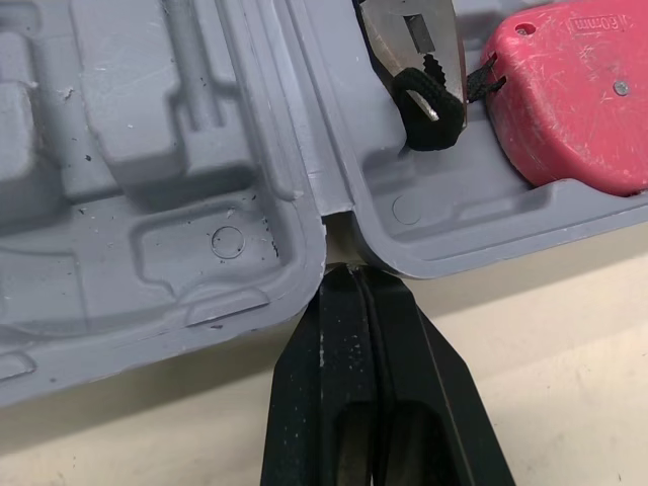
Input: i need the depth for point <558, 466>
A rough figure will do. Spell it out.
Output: One hundred five millimetres
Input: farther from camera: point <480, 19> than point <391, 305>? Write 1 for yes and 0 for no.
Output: 1
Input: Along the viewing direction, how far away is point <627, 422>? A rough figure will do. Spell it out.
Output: One hundred ten millimetres
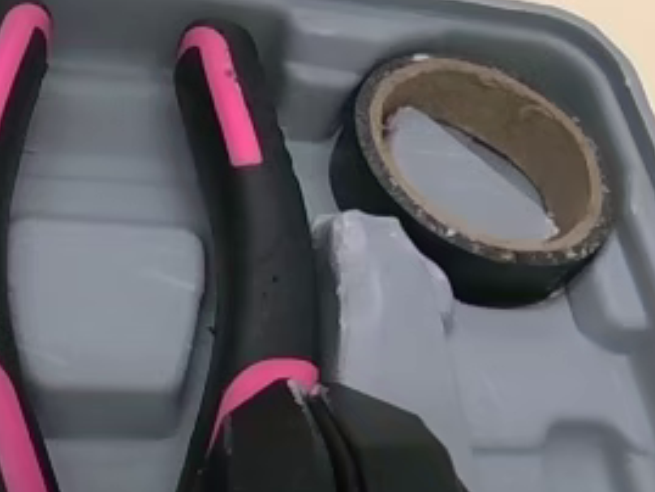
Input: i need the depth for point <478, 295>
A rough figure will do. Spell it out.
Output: One hundred thirty-seven millimetres
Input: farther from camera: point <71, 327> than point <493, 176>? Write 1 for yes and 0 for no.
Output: 0
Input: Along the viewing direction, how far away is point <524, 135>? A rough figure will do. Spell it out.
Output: One hundred fifty-eight millimetres
